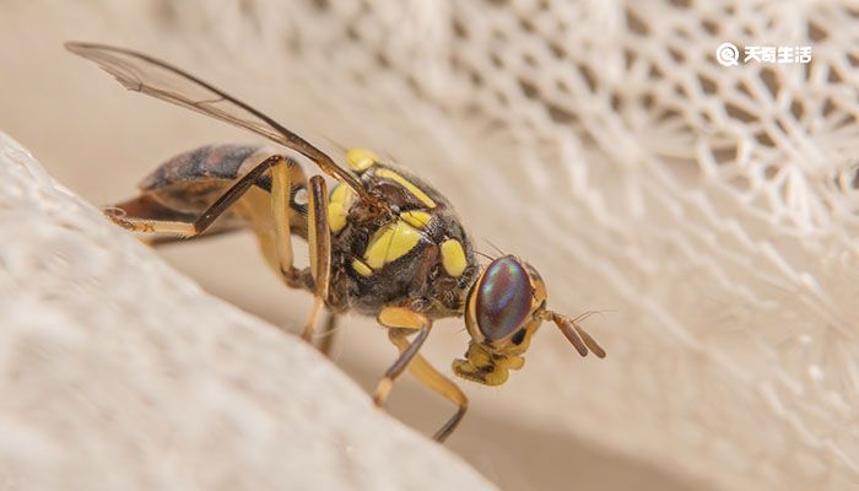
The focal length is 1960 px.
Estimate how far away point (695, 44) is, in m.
0.039
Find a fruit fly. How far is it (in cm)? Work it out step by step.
Location: (342, 237)
Edges: (66, 46), (604, 355)
Size in the image = √((604 - 66)² + (355 - 46)²) = 620 px
Actual size ≈ 1.1 cm
Depth = focal length × actual size / size in the image = 1960 × 1.1 / 620 = 3.5 cm
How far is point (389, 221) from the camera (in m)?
0.035
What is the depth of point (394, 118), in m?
0.045
